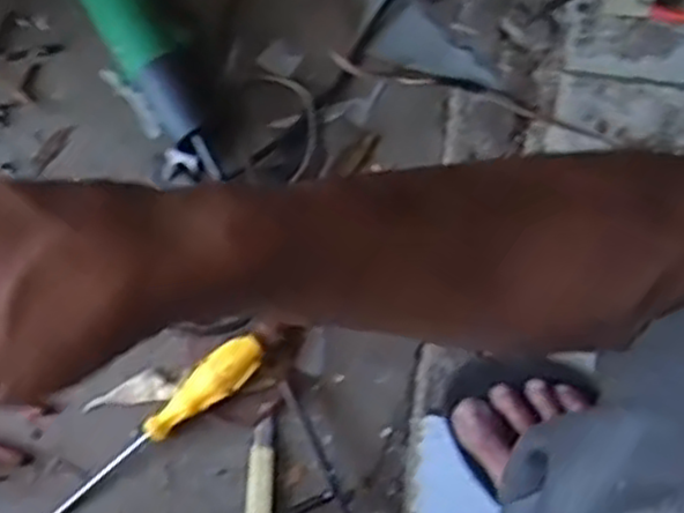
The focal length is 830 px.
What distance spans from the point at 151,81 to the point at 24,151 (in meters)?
0.13

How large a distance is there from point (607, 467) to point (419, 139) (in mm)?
458

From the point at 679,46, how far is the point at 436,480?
0.41m

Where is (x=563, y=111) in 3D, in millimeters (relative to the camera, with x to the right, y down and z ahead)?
(182, -122, 697)

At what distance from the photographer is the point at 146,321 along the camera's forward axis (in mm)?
224

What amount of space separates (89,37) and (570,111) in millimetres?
415

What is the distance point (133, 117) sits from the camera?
2.256 ft

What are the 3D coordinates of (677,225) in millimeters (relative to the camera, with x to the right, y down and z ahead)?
(114, -11, 293)

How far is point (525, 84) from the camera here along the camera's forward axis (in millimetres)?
711

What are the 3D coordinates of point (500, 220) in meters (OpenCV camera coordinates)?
(0.050, -0.012, 0.270)

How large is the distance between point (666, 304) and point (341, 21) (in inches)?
19.19

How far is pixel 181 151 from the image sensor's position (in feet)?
2.20

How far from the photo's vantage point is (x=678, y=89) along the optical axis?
70.9 centimetres

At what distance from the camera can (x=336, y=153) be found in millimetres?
684

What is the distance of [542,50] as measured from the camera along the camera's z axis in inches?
28.12

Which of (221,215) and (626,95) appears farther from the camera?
(626,95)

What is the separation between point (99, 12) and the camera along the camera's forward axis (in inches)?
25.79

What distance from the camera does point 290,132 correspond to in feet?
2.24

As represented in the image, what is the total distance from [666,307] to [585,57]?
1.485 feet
